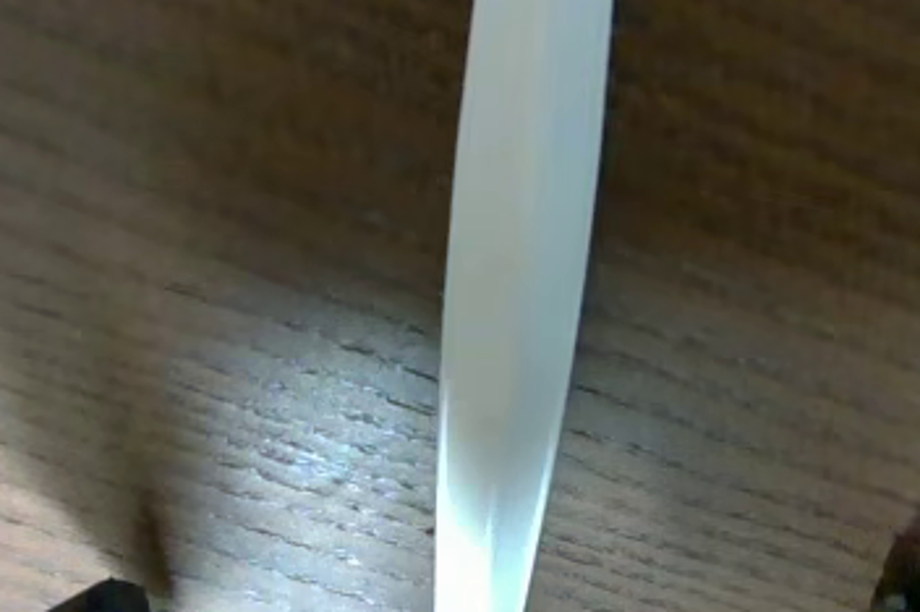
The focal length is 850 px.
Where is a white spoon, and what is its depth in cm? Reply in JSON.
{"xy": [531, 113], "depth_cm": 6.5}
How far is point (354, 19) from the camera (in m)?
0.063
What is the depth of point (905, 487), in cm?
8.5
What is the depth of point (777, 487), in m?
0.086
